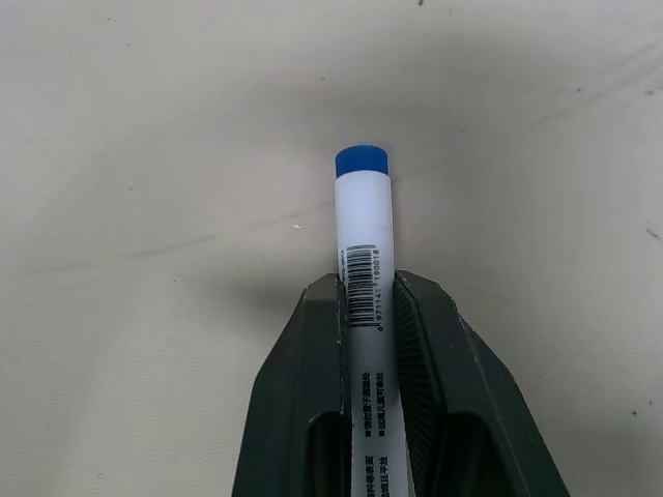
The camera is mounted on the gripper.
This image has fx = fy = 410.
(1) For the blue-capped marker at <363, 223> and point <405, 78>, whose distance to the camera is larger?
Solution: point <405, 78>
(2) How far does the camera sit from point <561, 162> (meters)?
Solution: 0.110 meters
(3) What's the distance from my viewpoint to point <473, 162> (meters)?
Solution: 0.113 meters
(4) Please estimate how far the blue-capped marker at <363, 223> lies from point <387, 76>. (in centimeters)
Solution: 5.4 centimeters
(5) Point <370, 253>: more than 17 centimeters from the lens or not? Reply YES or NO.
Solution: NO
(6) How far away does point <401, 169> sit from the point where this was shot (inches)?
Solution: 4.5 inches
